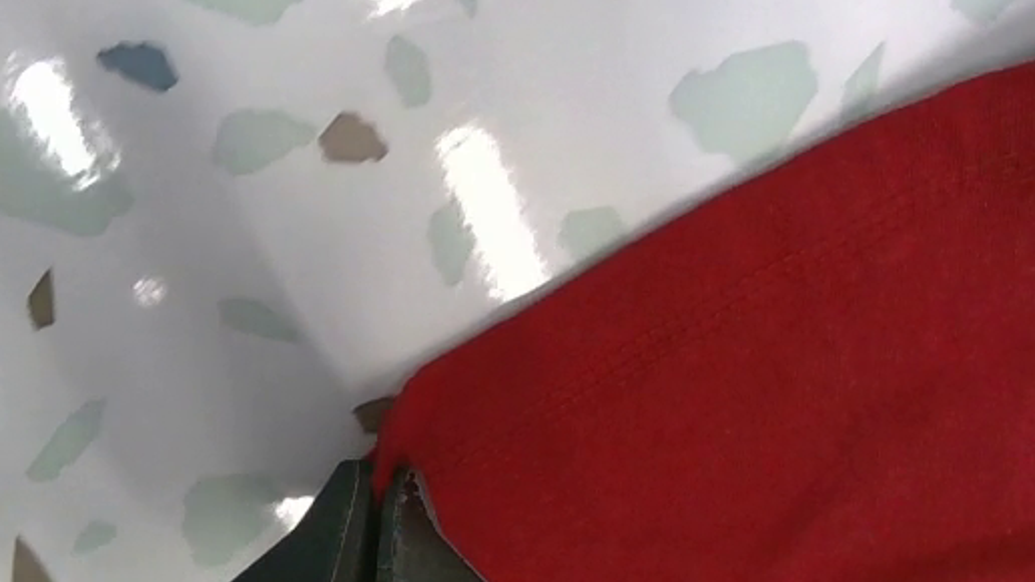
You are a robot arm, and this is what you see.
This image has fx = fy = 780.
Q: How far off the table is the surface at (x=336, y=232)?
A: 0.0 inches
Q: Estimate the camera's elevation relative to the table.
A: 5.3 inches
